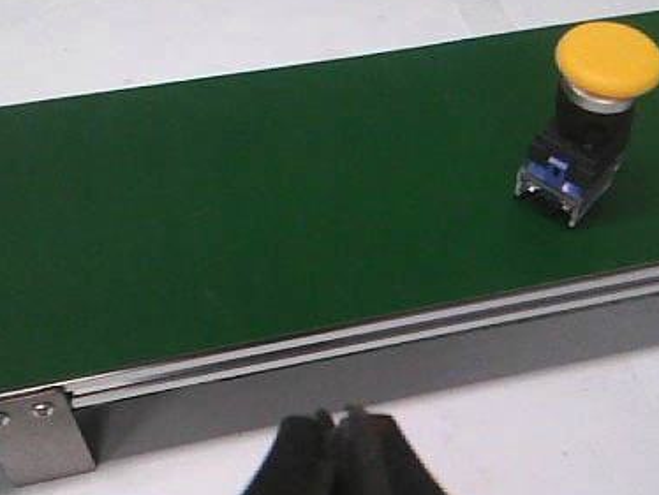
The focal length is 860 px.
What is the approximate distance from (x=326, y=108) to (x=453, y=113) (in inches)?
2.31

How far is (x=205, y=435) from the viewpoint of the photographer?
37.5 cm

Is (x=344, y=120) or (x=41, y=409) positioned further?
(x=344, y=120)

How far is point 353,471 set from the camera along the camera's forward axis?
0.10 m

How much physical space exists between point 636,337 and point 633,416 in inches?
1.69

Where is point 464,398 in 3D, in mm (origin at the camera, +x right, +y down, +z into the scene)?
(61, 69, 388)

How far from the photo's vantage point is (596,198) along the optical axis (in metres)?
0.36

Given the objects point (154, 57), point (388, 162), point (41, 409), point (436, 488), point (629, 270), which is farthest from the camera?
point (154, 57)

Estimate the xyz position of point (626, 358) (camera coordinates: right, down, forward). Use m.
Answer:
(0.139, 0.052, 0.403)

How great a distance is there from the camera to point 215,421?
379mm

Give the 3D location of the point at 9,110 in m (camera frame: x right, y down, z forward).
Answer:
(-0.144, -0.062, 0.396)

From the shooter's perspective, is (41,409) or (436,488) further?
(41,409)

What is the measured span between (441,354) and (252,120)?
0.14m

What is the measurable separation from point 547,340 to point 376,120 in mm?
131

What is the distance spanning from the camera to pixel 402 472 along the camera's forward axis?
0.10 m

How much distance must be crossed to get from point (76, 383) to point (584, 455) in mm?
214

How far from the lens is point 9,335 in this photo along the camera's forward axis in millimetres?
322

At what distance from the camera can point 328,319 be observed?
329mm

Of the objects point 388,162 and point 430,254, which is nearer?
point 430,254

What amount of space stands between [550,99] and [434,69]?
0.06 m

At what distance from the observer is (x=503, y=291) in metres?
0.34

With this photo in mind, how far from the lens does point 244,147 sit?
0.39 metres

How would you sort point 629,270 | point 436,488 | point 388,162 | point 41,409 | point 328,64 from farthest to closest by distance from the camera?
point 328,64
point 388,162
point 629,270
point 41,409
point 436,488
